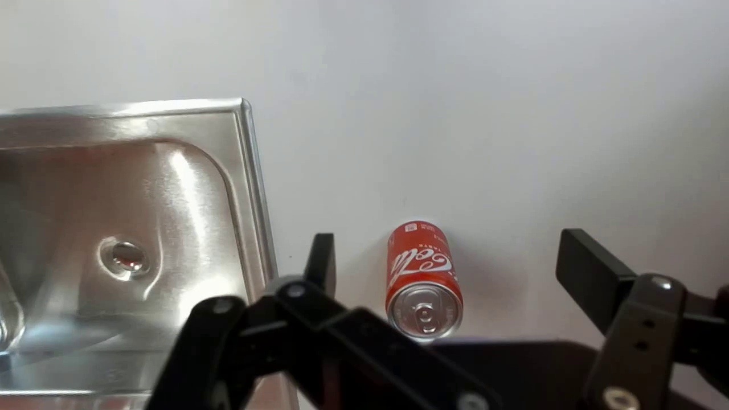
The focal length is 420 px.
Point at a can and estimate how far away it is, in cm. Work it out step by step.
Location: (424, 299)
Edges: (387, 281), (457, 281)
Size in pixels = 457 − 387 = 70 px
Physical size ≈ 5.2 cm
Distance from the camera = focal length × physical size / size in pixels = 420 × 5.2 / 70 = 31.2 cm
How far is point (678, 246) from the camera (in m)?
0.387
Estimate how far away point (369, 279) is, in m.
0.419
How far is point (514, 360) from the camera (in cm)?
9.0
